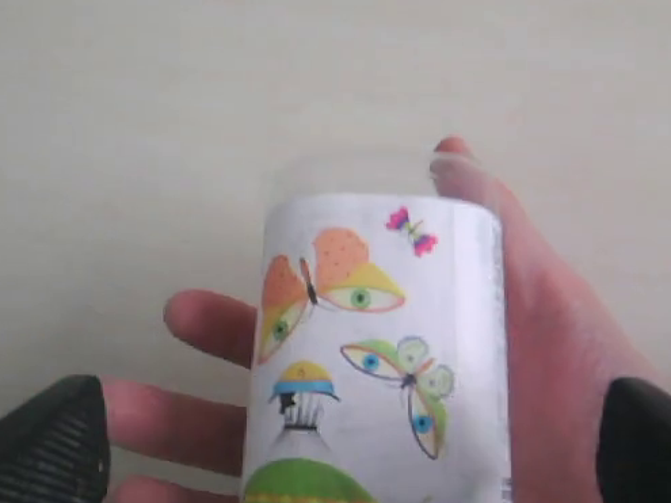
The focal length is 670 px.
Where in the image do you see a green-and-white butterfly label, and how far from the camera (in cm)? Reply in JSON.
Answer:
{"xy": [381, 349], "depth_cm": 12.1}

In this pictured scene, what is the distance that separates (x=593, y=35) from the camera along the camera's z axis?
0.32 meters

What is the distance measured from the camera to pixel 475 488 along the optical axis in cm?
11.9

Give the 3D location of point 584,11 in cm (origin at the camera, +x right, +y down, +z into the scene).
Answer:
(12.1, -11.7, 32.2)

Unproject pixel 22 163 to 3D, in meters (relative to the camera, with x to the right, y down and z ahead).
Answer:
(-0.150, -0.042, 0.325)

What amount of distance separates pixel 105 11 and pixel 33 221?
11.9cm

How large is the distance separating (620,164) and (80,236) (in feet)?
0.80

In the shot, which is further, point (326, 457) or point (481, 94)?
point (481, 94)

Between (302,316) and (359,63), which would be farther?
(359,63)

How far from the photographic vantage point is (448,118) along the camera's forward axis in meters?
0.31

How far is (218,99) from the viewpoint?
0.33 meters

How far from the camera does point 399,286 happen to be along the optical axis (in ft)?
0.41

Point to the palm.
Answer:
[571, 389]

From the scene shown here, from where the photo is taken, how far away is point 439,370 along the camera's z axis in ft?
0.40

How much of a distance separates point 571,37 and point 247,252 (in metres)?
0.18

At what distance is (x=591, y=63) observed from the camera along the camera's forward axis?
0.31 meters

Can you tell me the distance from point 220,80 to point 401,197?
0.22 metres

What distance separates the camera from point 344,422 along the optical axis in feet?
0.39

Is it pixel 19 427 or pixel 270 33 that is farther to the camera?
pixel 270 33
